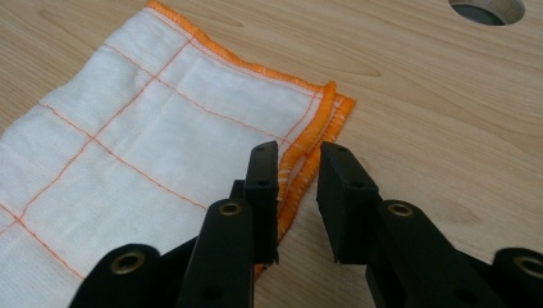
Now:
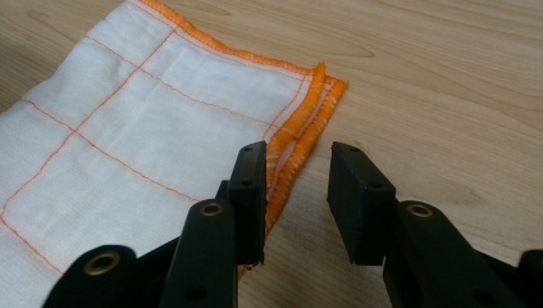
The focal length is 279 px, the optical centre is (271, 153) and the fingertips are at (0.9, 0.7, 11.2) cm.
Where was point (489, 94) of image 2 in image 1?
[488, 118]
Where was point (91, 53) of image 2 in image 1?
[110, 61]
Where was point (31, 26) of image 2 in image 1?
[43, 26]
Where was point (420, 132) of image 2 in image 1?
[422, 152]
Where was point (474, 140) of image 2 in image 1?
[472, 162]
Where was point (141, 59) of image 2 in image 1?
[157, 69]
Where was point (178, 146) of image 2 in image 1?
[194, 157]
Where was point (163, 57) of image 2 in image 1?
[178, 67]
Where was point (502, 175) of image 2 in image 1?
[497, 196]
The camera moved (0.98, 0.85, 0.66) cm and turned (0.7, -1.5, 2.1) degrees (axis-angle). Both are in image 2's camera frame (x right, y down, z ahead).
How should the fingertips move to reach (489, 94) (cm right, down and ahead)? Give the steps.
Match in image 1: (488, 118)
Lens distortion: small
Corrected for the turn = (488, 118) rotated by (-0.7, 1.5, -2.1) degrees = (498, 113)
Shift in y = 113 − 94 = 19 px
Pixels from centre = 113 − 153 = -40 px
Depth = (focal length × move down − pixels from centre × move ahead) ÷ shift = (279 × 0.85 − (-40) × 0.66) ÷ 19 = (237.15 − (-26.4)) ÷ 19 = 263.55 ÷ 19 = 13.9 cm
Right of the camera = (x − centre x) × depth ÷ focal length = (489 − 271) × 13.9 ÷ 279 = 10.9 cm
Down from the camera = (y − centre y) × depth ÷ focal length = (94 − 153) × 13.9 ÷ 279 = -2.9 cm
Offset = (right, down, depth) − fingertips = (10.9, -2.9, 13.9) − (0.9, 0.7, 11.2) = (10.0, -3.6, 2.7) cm
Would closing now pinch that exact spot? no
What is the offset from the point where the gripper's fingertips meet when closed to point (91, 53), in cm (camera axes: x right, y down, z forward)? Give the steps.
Match in image 1: (110, 61)
Lens distortion: small
Corrected for the turn = (110, 61) rotated by (-0.7, 1.5, -2.1) degrees = (117, 72)
Shift in x = 117 − 91 = 26 px
Pixels from centre = 117 − 271 = -154 px
Depth = (focal length × move right − pixels from centre × move ahead) ÷ shift = (279 × 0.98 − (-154) × 0.66) ÷ 26 = (273.42 − (-101.64)) ÷ 26 = 375.06 ÷ 26 = 14.4 cm
Right of the camera = (x − centre x) × depth ÷ focal length = (91 − 271) × 14.4 ÷ 279 = -9.3 cm
Down from the camera = (y − centre y) × depth ÷ focal length = (53 − 153) × 14.4 ÷ 279 = -5.2 cm
Offset = (right, down, depth) − fingertips = (-9.3, -5.2, 14.4) − (0.9, 0.7, 11.2) = (-10.2, -5.9, 3.2) cm
Would closing now pinch that exact spot? no
